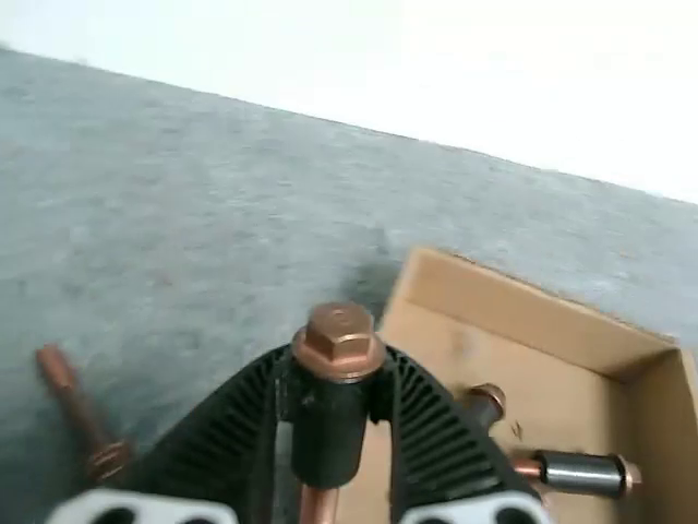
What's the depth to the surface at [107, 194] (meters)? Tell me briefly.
Seen from the camera, the surface at [107, 194] lies at a depth of 0.306 meters.
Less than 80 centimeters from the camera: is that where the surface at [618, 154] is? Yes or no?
yes
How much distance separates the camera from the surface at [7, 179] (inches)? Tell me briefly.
The distance from the camera to the surface at [7, 179] is 11.7 inches.
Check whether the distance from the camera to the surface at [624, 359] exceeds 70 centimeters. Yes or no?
no
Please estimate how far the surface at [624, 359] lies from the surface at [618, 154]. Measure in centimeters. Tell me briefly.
A string stretched from the surface at [624, 359] to the surface at [618, 154] would measure 24.4 centimeters.
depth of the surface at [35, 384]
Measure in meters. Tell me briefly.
The depth of the surface at [35, 384] is 0.209 meters.
